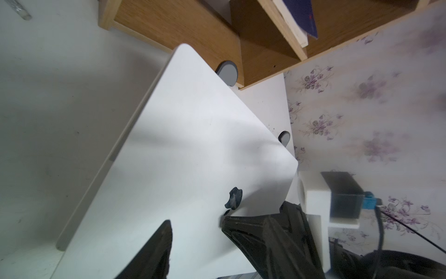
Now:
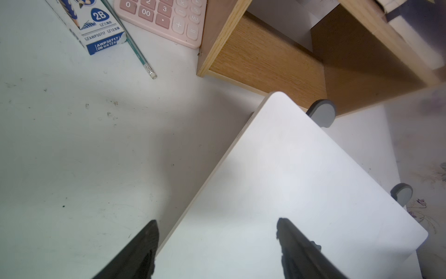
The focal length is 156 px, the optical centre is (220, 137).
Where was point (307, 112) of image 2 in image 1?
[215, 70]
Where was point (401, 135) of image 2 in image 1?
[294, 103]
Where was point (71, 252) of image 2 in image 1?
out of view
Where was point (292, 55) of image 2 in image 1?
[211, 23]
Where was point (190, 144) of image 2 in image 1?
[99, 108]
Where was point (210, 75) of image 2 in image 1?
[117, 29]
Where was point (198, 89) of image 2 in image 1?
[102, 44]
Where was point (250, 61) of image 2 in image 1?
[167, 21]
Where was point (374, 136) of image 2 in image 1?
[277, 104]
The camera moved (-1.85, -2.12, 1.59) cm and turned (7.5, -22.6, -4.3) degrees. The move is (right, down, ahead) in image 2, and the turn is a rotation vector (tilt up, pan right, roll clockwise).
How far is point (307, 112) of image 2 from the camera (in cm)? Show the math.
Same point in image 1: (215, 70)
Lens distortion: small
Corrected for the turn = (215, 70) rotated by (-7.5, 22.6, 4.3) degrees = (282, 91)
Parallax in x = 282 - 307 = -25 px
Pixels from centre = 282 - 220 = 62 px
Depth = (focal length × move right - pixels from centre × move ahead) / parallax = (156 × (-1.85) - 62 × 1.59) / (-25) = (-288.6 - 98.58) / (-25) = -387.18 / (-25) = 15.5 cm
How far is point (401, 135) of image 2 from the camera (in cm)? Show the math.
Same point in image 1: (294, 103)
Lens distortion: small
Corrected for the turn = (294, 103) rotated by (-7.5, 22.6, 4.3) degrees = (393, 126)
Parallax in y = 126 - 135 = -9 px, too small to triangulate
Estimated depth ≈ 59.5 cm
